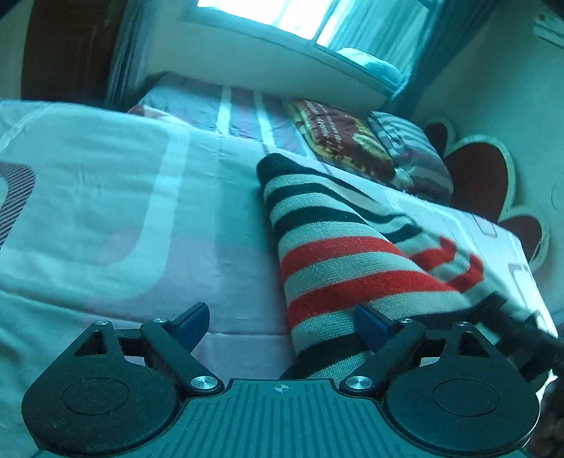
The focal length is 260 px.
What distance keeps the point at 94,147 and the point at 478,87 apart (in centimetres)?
228.6

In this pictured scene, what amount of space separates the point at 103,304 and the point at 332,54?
1.87m

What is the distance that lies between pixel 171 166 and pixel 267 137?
0.90m

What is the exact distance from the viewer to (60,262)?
129mm

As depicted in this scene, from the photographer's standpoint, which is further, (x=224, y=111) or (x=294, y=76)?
(x=294, y=76)

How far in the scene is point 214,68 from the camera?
1.29 metres

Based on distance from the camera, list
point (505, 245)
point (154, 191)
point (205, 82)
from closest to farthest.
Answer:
point (154, 191) < point (505, 245) < point (205, 82)

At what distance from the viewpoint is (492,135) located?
1255 mm

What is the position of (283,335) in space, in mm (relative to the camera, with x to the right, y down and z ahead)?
(1, 61, 172)

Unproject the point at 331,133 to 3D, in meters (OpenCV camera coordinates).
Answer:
(0.227, -0.521, 1.111)

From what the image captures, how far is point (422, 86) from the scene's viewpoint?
59.16 inches

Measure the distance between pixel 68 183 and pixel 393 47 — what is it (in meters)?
3.29

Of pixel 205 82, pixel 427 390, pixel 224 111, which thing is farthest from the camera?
pixel 205 82

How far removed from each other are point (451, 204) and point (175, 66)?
2.00m

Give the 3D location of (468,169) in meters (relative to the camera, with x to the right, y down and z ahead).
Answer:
(1.279, -0.526, 1.400)

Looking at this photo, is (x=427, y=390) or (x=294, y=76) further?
(x=294, y=76)

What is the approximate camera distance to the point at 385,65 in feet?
5.70

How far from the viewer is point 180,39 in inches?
42.74

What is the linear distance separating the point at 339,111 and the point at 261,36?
693mm

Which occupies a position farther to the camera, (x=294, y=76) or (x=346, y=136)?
(x=294, y=76)

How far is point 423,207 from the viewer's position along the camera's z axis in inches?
16.82

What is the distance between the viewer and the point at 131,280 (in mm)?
148

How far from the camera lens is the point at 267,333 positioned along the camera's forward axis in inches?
6.59
